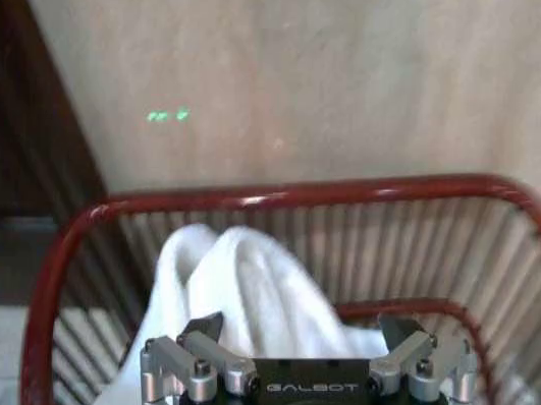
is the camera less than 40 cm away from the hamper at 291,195 yes
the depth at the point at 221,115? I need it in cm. 26.9 cm
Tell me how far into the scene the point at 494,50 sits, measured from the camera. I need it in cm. 23.1 cm
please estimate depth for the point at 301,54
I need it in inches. 9.5 in
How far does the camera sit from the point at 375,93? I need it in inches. 10.0 in
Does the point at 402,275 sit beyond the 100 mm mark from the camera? yes
